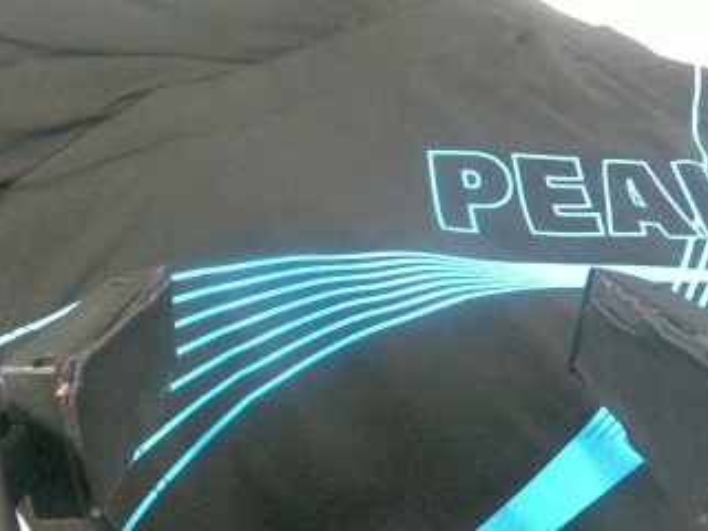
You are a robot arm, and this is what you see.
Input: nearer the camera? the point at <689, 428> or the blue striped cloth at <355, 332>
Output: point at <689, 428>
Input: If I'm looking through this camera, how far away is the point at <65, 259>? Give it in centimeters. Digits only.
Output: 14.1
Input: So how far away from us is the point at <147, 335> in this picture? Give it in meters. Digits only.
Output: 0.080
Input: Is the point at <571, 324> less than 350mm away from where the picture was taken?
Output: yes
